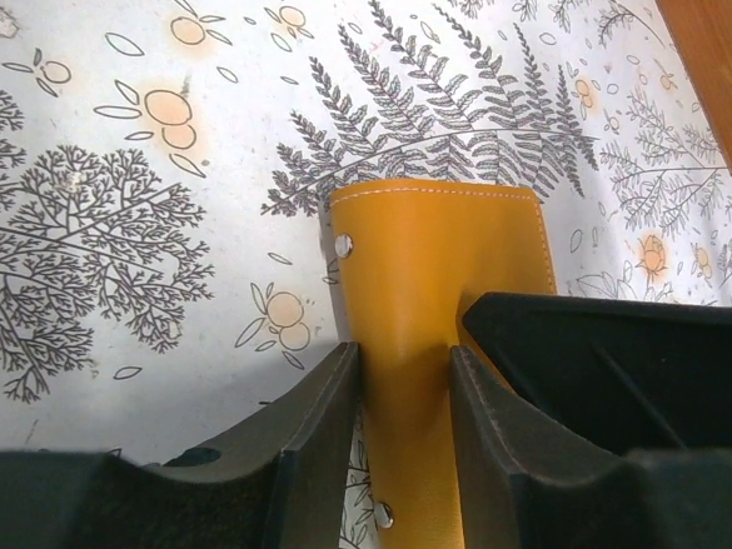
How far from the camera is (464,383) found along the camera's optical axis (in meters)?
0.116

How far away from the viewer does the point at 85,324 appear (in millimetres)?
124

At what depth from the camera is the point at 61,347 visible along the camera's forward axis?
0.121m

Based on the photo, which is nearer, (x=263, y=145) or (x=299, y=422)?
(x=299, y=422)

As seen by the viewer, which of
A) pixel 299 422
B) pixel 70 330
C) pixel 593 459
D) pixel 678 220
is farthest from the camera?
pixel 678 220

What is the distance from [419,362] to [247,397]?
0.045m

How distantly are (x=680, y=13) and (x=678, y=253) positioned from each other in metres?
0.140

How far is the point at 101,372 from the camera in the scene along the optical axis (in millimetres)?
124

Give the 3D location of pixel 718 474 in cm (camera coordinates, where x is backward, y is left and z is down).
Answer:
(-3.1, -2.2, 1.2)

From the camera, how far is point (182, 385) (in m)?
0.131

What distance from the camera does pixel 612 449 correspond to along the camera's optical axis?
4.78 inches

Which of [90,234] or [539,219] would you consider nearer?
[90,234]

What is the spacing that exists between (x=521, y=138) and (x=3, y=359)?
7.10 inches

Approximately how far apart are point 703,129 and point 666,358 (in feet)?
0.780

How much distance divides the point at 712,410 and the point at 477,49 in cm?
15.6

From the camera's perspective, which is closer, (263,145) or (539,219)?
(263,145)

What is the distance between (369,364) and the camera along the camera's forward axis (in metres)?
0.146

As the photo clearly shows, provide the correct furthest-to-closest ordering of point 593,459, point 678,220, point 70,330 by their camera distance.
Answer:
point 678,220, point 70,330, point 593,459

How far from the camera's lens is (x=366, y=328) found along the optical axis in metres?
0.146

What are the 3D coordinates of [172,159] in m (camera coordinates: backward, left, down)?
(-0.141, 0.049, -0.029)

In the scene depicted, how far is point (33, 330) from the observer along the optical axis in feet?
0.391

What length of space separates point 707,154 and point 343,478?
28.2 centimetres

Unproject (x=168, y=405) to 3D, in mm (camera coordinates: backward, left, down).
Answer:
(-129, 46, 31)
